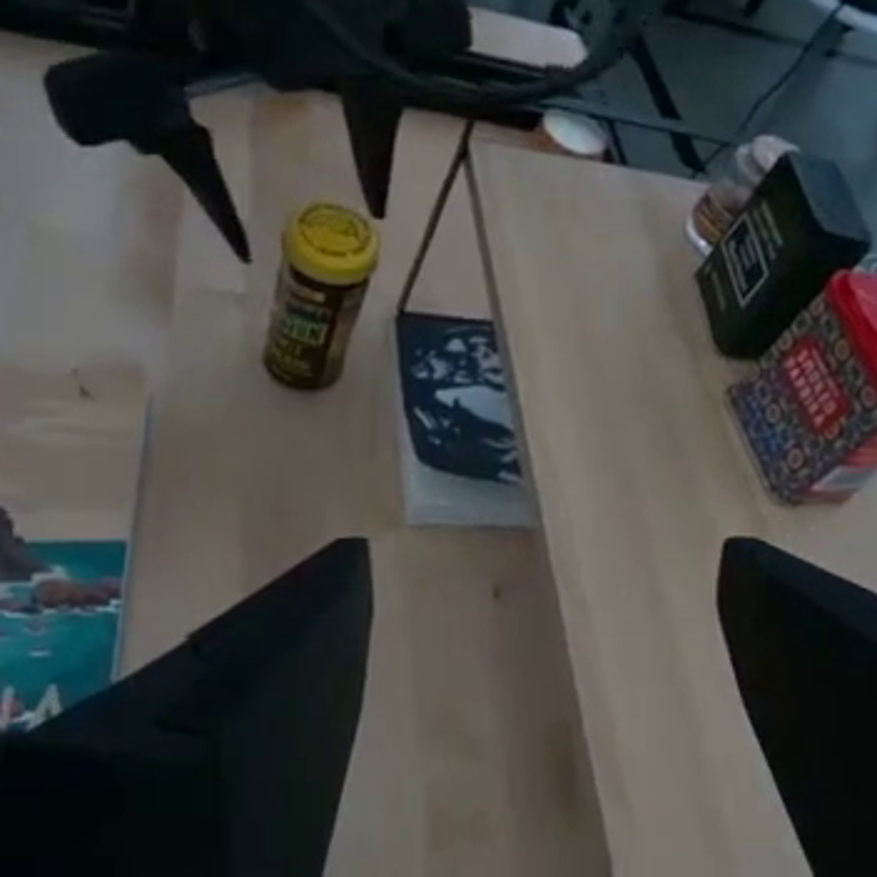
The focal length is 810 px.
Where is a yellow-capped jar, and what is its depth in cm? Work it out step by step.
Pixel: (327, 240)
Opposite edges: (278, 288), (359, 304)
Size in pixels = √((359 − 278)² + (304 − 288)²) = 83 px
True size ≈ 4.3 cm
Depth = focal length × true size ÷ size in pixels = 810 × 4.3 ÷ 83 = 42.0 cm
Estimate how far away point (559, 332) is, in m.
0.37
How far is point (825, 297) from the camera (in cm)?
32.1
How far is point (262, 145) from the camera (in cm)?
59.8
